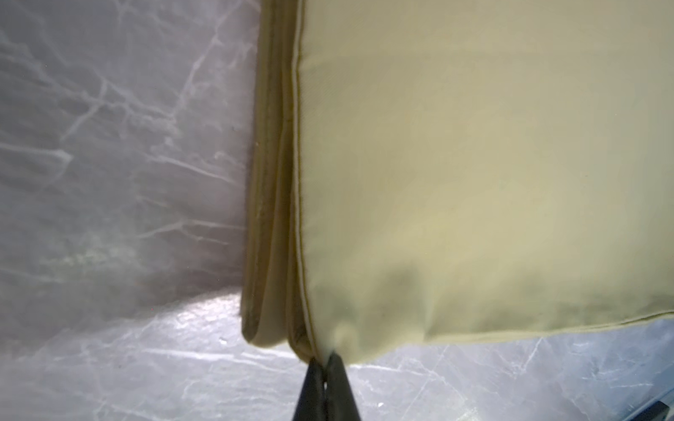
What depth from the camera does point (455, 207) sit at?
119 millimetres

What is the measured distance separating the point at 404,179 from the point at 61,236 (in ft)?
0.367

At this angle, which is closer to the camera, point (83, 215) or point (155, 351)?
point (83, 215)

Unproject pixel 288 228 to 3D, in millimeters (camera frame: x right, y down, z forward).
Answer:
(-19, 6, 108)

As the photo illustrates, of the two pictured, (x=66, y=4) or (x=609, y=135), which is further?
(x=609, y=135)

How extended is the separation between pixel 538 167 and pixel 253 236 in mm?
128

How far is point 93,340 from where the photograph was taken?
3.67 inches

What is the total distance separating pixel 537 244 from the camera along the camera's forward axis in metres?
0.154

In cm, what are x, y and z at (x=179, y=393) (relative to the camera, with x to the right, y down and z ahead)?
(-6.3, 6.8, 11.1)

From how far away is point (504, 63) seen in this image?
0.361 feet

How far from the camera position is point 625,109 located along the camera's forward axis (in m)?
0.146

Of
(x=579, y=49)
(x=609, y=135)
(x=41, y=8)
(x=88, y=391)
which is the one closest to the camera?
(x=41, y=8)

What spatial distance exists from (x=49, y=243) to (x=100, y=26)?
0.197ft

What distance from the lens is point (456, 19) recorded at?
0.098 m

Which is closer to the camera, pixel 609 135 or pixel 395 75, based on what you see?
pixel 395 75

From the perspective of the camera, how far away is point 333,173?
0.104 m

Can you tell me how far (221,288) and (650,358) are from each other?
45.7 cm

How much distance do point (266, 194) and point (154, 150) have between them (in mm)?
37

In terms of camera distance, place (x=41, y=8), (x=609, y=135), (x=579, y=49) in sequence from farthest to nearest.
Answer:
(x=609, y=135), (x=579, y=49), (x=41, y=8)

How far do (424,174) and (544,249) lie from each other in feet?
0.332

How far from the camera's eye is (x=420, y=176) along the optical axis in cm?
10.9

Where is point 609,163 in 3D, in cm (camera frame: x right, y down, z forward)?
(14.1, -2.3, 15.3)

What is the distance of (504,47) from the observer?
0.355ft
